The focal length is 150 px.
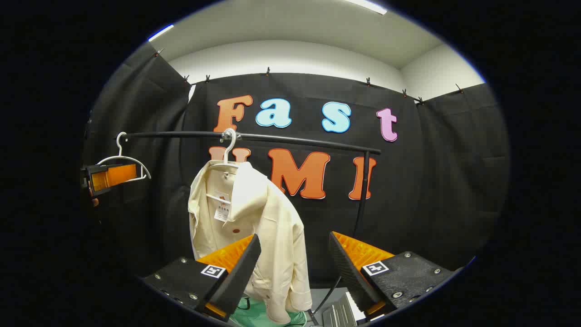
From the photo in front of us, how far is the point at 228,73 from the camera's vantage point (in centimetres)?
100.3

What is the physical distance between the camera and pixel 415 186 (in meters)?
0.84

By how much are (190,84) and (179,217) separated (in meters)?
1.34

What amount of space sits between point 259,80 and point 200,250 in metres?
1.30

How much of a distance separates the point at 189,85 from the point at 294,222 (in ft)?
4.98

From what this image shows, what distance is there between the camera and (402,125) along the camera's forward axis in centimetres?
88.4

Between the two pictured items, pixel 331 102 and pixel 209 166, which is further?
pixel 331 102

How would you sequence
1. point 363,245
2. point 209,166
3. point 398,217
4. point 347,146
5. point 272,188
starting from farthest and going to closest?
point 398,217
point 347,146
point 209,166
point 272,188
point 363,245

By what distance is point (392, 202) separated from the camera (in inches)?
33.33

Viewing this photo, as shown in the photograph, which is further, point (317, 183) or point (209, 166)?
point (317, 183)

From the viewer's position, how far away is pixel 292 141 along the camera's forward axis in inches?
15.24

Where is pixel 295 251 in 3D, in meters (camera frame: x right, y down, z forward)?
(0.006, 0.181, 0.233)

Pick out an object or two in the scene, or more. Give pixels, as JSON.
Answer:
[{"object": "hamper", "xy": [258, 315]}]

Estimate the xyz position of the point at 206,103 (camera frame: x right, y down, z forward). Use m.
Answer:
(-0.715, -0.607, 0.941)

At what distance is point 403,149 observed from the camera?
870 mm

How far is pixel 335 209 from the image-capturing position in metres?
0.86

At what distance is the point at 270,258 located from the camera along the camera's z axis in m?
0.24

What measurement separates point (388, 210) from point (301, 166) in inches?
29.27
